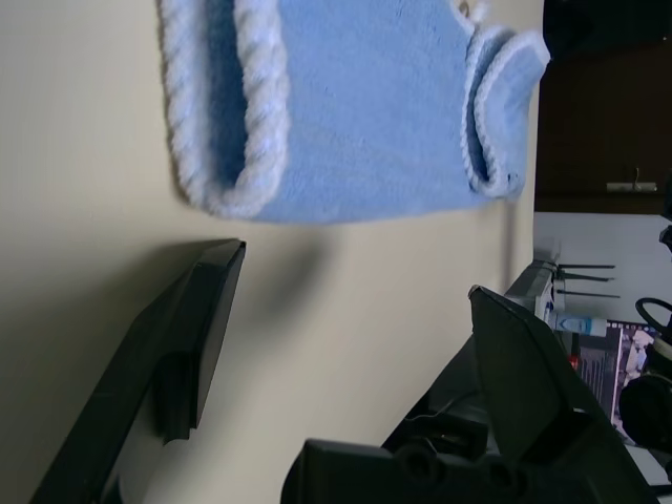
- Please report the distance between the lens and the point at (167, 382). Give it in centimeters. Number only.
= 8.6
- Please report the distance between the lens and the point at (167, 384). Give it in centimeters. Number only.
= 8.6
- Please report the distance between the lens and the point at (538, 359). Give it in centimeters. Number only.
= 9.1
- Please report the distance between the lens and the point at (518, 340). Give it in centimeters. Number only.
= 10.0
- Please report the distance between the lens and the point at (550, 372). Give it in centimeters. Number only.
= 8.7
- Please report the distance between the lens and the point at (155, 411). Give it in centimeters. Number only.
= 8.4
